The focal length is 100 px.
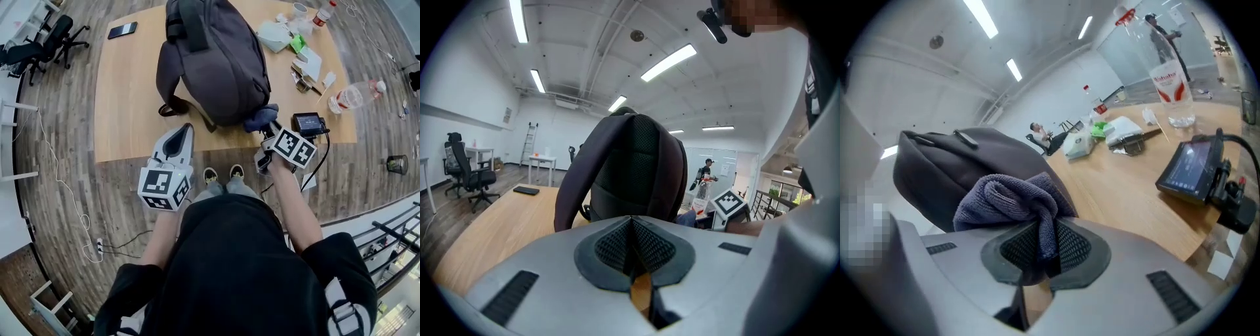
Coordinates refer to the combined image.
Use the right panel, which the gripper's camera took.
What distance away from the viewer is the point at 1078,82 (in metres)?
3.57

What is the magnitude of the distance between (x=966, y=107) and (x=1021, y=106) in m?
2.28

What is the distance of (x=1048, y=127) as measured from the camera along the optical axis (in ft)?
14.40

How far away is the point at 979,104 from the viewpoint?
3.01 m

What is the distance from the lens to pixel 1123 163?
0.23 metres

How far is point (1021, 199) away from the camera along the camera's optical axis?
0.09 meters

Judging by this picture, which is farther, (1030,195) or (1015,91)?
(1015,91)

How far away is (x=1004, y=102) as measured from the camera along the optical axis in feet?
11.35

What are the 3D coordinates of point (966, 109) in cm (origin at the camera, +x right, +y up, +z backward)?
(-288.6, 201.8, -261.7)

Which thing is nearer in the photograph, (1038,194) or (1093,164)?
(1038,194)

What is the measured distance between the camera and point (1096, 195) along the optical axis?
235 millimetres

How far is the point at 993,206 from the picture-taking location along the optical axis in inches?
3.16

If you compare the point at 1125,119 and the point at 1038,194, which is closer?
the point at 1038,194

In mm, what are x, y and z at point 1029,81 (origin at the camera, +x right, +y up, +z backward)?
(-797, 3611, -3396)

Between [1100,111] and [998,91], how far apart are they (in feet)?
15.08

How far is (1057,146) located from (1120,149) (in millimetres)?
2238

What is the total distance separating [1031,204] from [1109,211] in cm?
17.9

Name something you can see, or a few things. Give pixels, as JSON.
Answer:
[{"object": "bunched blue-grey cloth", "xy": [1014, 200]}]
